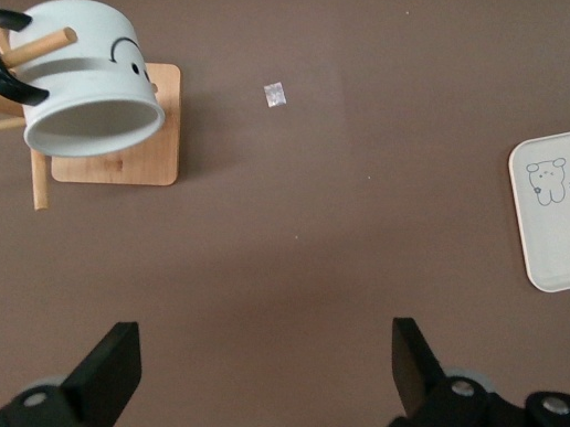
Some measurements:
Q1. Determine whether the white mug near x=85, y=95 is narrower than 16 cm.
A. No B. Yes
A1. B

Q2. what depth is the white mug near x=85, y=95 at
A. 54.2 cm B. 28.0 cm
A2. B

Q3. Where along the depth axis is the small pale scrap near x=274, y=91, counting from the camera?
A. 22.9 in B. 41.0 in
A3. A

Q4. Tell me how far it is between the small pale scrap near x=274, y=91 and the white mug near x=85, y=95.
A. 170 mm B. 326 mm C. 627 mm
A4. B

